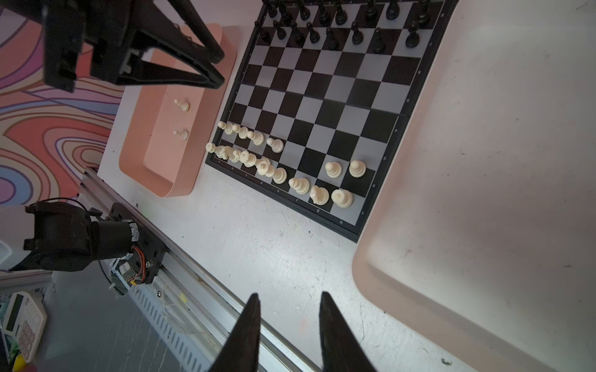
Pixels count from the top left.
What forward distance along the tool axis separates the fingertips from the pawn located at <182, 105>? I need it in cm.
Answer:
33.8 cm in the pointing direction.
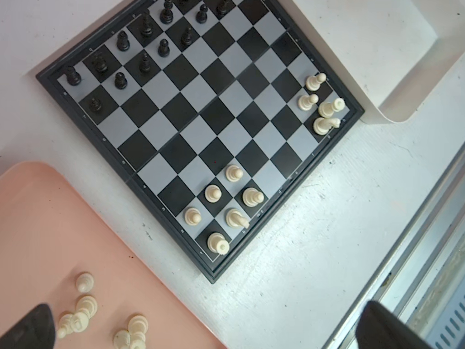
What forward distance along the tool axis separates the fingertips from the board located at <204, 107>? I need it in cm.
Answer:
23.8 cm in the pointing direction.
